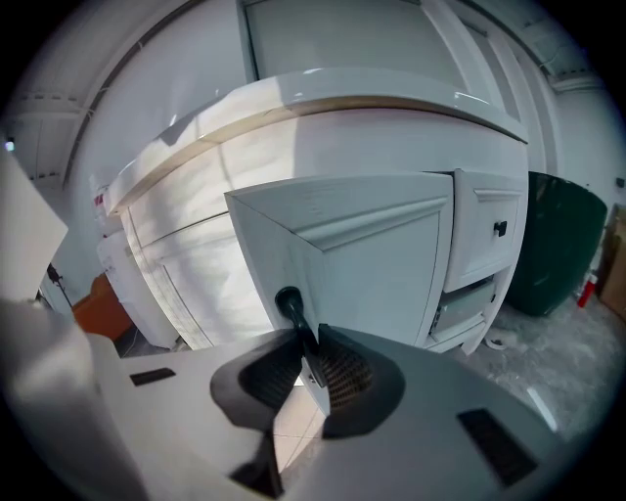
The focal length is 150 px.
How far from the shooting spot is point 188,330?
27.7cm

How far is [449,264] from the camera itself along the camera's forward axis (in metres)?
0.211

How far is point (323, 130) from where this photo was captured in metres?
0.147

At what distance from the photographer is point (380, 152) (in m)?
0.155

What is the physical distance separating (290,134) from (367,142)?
0.305 ft

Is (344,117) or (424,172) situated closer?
(344,117)

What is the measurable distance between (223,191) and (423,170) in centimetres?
27.2

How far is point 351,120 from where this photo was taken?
14.1 cm

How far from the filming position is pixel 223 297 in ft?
0.787

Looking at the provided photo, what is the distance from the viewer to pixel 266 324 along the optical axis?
25.7 centimetres

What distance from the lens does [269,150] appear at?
156mm

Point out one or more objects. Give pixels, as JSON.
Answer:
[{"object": "white cabinet door", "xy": [362, 263]}, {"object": "dark green bin", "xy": [561, 245]}]

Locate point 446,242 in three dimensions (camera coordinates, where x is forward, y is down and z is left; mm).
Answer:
(198, -16, -223)

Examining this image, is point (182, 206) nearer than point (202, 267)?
Yes

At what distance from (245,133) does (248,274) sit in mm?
199

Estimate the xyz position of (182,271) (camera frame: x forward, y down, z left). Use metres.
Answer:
(0.220, 0.036, 0.242)

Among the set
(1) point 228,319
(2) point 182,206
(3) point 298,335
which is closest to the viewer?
(3) point 298,335

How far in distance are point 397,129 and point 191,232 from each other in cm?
32.9
